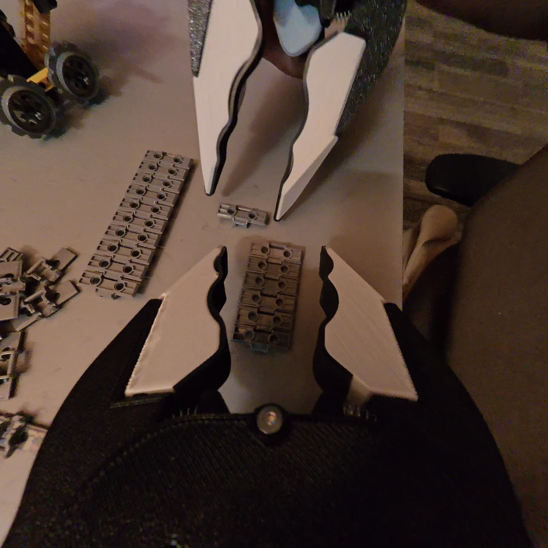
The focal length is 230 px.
Give the depth of point <1, 320> relative to the camera. In mm, please. 136mm
Along the viewing direction, how far away is point <213, 235>, in mm? 175mm
Camera-to-point <479, 48> range, in mm? 1592mm
